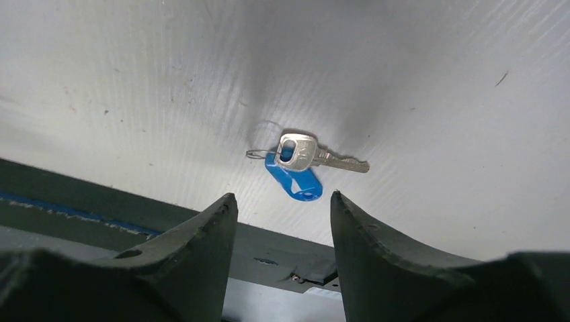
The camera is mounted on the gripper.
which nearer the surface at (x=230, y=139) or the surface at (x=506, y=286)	The surface at (x=506, y=286).
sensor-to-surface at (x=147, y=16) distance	11.0 centimetres.
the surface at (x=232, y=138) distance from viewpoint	15.5 centimetres.
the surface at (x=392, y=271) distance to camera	6.3 centimetres.
